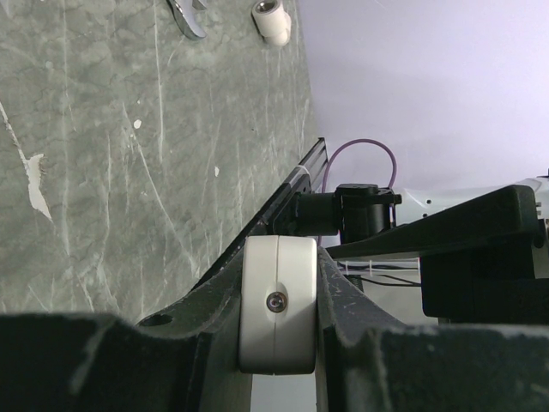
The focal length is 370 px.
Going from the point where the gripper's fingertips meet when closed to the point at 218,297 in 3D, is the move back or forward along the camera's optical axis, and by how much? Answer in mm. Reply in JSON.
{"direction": "back", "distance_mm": 58}

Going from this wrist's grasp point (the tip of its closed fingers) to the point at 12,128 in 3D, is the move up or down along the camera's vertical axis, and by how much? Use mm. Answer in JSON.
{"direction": "up", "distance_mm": 54}

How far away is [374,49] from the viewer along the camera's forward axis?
26.41 inches

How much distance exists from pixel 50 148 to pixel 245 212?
0.761 ft

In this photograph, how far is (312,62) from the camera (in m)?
0.717

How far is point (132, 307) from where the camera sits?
24.2cm

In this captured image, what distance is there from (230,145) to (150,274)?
0.549 ft

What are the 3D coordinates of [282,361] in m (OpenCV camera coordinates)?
(0.002, 0.038, 0.090)

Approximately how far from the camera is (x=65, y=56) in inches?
8.10

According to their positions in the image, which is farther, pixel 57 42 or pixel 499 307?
pixel 57 42

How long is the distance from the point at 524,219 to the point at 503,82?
0.606 metres

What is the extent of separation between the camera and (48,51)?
19.6 cm

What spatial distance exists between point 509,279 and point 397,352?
0.163 metres

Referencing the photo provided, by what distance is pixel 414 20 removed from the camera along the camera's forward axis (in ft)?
2.065

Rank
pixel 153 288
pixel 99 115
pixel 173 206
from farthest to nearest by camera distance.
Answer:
pixel 173 206
pixel 153 288
pixel 99 115

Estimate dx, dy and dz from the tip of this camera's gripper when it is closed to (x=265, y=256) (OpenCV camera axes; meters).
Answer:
(-0.008, -0.005, -0.053)

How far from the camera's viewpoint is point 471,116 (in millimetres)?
660

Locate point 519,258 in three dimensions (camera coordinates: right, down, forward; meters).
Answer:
(0.112, 0.024, 0.160)

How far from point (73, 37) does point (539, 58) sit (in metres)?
0.694

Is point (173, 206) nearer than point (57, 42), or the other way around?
point (57, 42)

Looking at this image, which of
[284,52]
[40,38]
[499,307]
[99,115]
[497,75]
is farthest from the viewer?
[497,75]

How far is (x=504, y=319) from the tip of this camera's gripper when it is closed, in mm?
108

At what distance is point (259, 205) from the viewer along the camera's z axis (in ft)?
1.458

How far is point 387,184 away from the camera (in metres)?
0.774

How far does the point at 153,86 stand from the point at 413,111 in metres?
0.556

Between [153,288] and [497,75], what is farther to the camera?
[497,75]

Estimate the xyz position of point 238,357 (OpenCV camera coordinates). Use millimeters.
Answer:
(-9, 38, 94)
